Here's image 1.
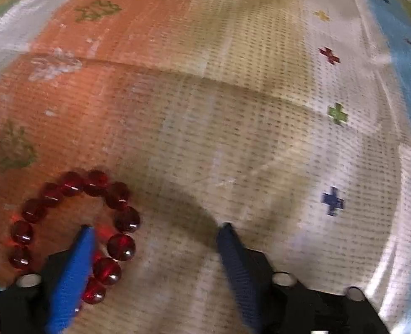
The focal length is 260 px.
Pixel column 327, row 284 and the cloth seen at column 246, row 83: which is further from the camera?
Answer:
cloth seen at column 246, row 83
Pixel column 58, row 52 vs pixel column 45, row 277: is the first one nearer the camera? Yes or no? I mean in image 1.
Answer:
no
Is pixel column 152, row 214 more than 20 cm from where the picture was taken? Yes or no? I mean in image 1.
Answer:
no
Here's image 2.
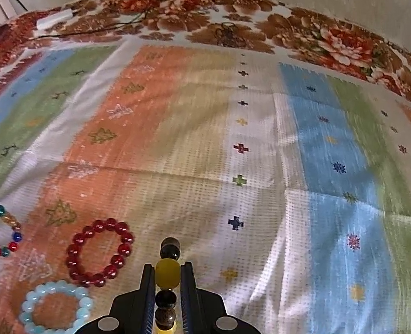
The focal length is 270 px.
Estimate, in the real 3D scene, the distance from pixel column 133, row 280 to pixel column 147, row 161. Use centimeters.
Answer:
15.2
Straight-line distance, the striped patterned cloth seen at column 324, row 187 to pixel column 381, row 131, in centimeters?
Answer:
26.1
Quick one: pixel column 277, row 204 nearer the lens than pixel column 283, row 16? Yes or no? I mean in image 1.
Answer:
yes
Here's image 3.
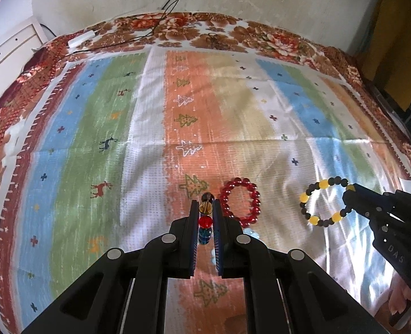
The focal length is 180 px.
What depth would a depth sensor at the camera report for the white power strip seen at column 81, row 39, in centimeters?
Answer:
49.8
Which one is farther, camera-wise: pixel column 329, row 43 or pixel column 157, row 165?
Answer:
pixel column 329, row 43
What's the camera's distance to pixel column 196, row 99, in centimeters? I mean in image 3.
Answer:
35.9
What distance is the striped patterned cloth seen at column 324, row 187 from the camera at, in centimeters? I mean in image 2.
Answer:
31.0
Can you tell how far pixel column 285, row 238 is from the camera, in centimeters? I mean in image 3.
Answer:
22.2
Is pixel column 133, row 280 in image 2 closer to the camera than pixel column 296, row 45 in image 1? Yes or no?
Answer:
no
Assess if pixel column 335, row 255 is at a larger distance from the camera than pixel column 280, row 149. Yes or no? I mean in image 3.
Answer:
no
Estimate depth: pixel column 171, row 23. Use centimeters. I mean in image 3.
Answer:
60.3
